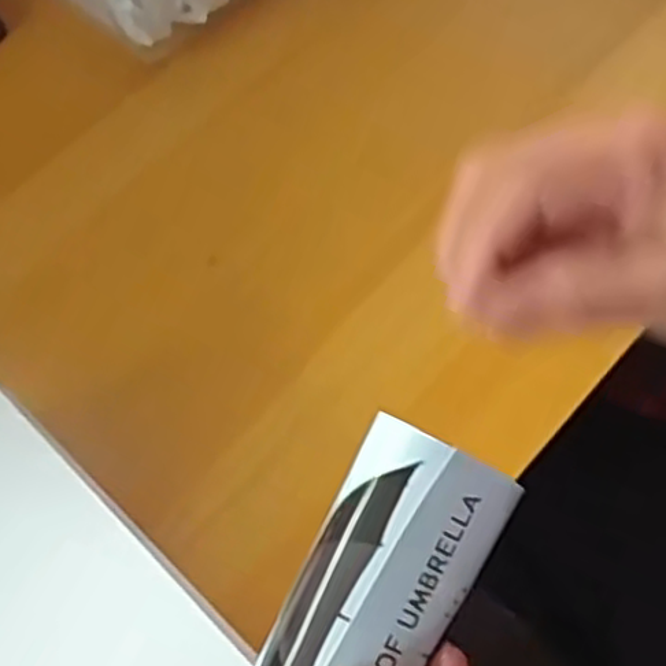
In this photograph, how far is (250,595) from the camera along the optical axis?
0.391 metres

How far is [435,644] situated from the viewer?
266 mm

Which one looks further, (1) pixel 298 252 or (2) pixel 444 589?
(1) pixel 298 252

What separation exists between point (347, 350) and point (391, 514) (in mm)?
216

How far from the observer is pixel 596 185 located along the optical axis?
25.2 centimetres

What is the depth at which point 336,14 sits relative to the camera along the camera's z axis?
55.5 centimetres

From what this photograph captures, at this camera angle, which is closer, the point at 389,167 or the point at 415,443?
the point at 415,443

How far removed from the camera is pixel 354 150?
537 millimetres

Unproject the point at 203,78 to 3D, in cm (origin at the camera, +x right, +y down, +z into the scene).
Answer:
(-8.1, -15.9, 55.2)

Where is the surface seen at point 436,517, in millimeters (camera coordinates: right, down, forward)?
(31, 55, 261)

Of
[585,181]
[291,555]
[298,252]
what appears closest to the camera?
[585,181]

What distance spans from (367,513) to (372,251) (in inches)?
10.67

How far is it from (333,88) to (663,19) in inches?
8.20

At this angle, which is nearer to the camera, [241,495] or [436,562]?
[436,562]

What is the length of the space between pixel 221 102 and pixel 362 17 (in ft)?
0.345

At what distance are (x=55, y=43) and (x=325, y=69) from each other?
0.178 metres

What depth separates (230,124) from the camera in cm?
53.9

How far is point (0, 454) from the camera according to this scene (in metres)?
0.365

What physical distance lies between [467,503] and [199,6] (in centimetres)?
38.0

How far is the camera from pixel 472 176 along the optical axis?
265mm

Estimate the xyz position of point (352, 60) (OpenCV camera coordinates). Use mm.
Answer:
(13, -170, 548)

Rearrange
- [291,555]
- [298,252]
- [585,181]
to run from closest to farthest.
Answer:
[585,181], [291,555], [298,252]

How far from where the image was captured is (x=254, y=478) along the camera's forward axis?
0.434 metres
